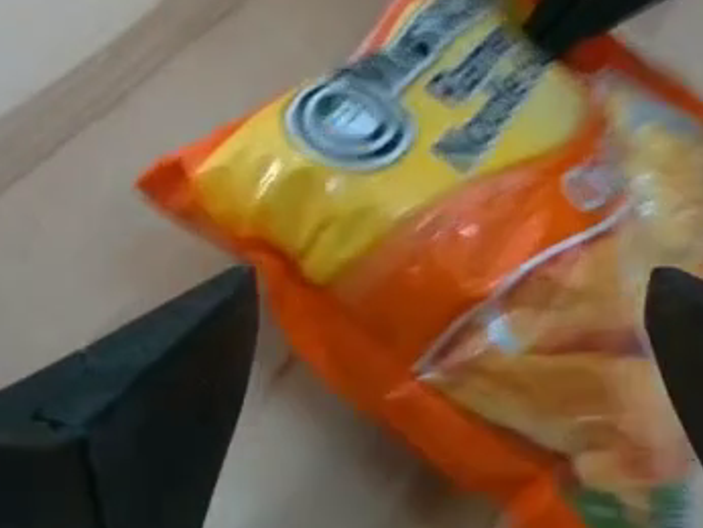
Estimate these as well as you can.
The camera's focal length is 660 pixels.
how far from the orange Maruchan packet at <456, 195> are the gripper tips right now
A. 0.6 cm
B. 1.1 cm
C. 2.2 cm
C. 2.2 cm

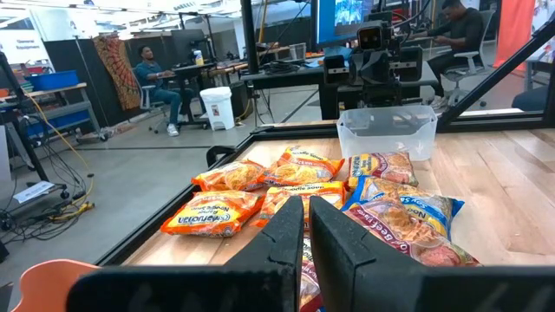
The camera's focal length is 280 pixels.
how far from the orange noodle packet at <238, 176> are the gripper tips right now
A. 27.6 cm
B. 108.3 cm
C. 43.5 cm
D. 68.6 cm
C. 43.5 cm

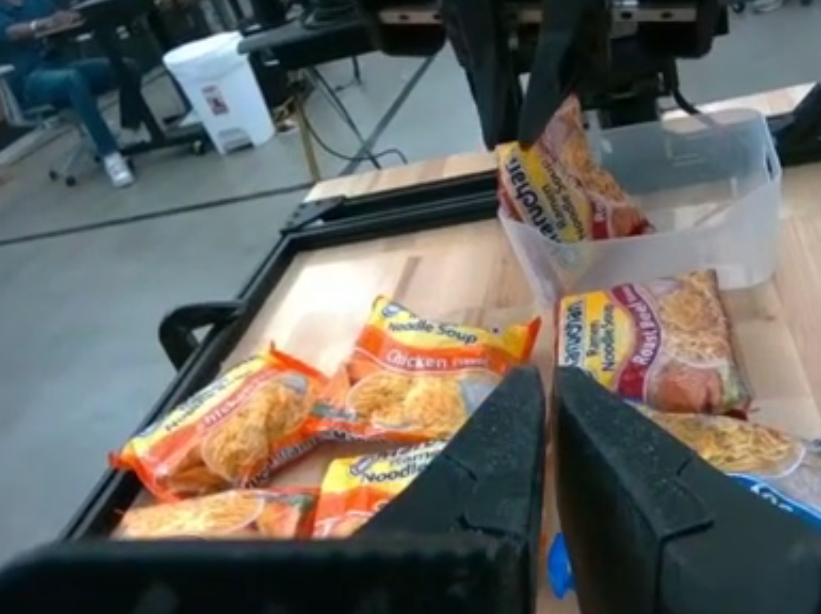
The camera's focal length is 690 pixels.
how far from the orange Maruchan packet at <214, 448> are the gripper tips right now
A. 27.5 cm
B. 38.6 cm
B. 38.6 cm

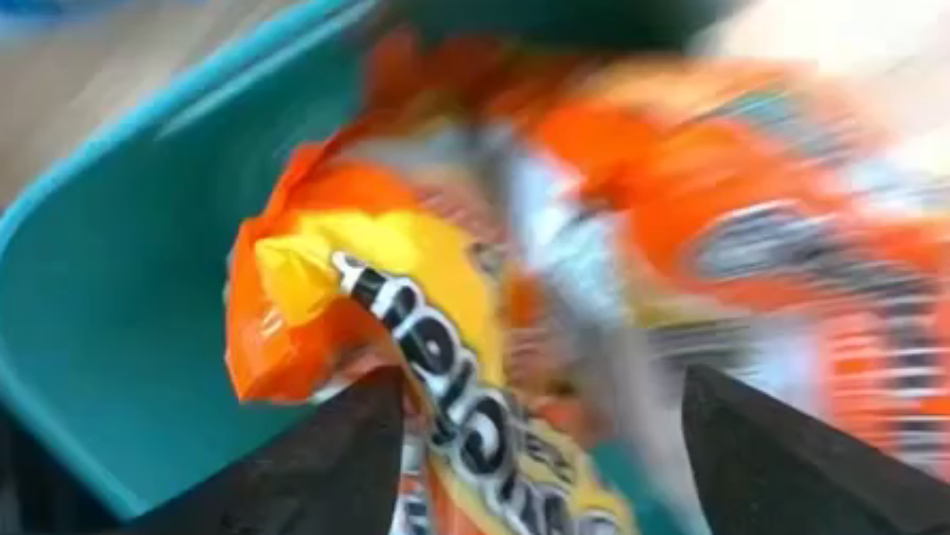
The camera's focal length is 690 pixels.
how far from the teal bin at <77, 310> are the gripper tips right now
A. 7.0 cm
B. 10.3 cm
B. 10.3 cm

